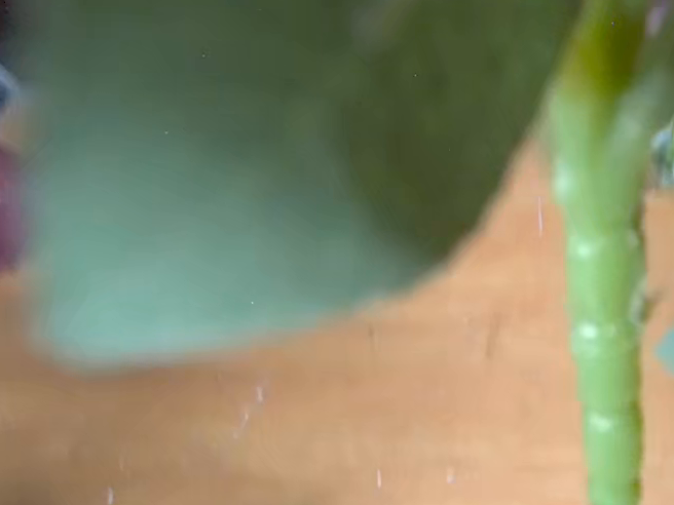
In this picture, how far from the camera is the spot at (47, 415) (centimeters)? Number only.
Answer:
62.0
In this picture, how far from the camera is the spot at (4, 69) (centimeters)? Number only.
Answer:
92.6
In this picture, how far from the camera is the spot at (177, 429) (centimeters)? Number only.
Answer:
54.4
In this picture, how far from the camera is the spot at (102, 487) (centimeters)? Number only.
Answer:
55.4
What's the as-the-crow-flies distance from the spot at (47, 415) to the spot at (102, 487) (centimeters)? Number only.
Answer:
9.1
